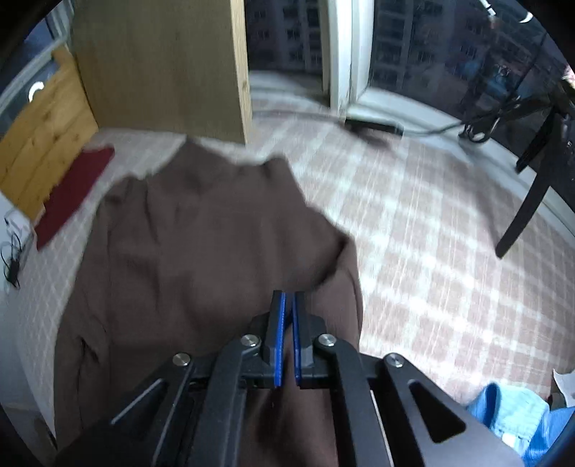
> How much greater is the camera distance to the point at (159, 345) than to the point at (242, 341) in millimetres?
54mm.
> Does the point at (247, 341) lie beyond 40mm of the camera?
Yep.
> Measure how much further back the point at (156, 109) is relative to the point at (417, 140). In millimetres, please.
57mm.
